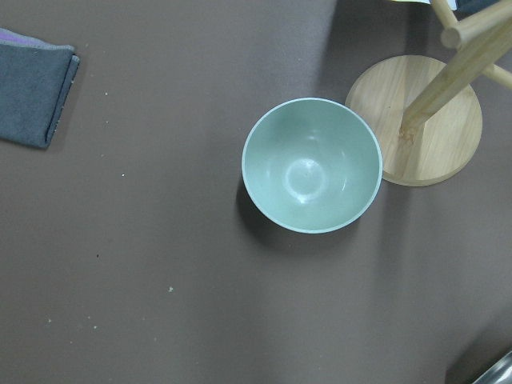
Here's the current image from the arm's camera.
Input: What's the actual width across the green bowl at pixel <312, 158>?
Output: About 134 millimetres.
